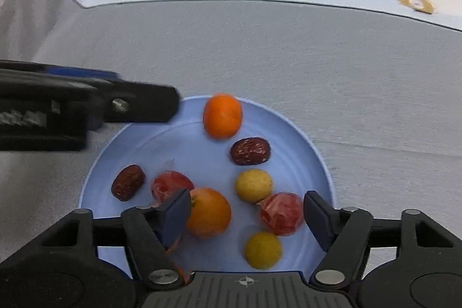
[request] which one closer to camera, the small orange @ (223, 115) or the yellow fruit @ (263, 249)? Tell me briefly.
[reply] The yellow fruit is nearer the lens.
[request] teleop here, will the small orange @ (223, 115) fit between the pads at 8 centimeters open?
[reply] Yes
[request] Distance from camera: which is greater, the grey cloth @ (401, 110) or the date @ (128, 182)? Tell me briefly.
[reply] The grey cloth is the more distant one.
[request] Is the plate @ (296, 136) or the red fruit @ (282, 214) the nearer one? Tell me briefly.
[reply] The red fruit, by the look of it.
